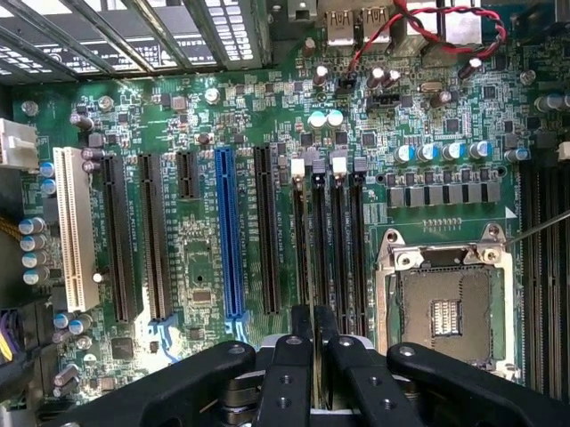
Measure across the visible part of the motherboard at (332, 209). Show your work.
Actual span ≈ 26.4 cm
Edges: (46, 223), (519, 200)
Span in pixels = √((519 - 46)² + (223 - 200)²) = 474 px
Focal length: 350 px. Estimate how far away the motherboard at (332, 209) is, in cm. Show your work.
Depth = focal length × actual span / span in pixels = 350 × 26.4 / 474 = 19.5 cm
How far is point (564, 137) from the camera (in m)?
0.189
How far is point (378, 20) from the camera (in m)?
0.172
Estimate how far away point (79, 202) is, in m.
0.183
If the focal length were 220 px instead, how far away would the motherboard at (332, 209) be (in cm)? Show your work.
Depth = focal length × actual span / span in pixels = 220 × 26.4 / 474 = 12.3 cm
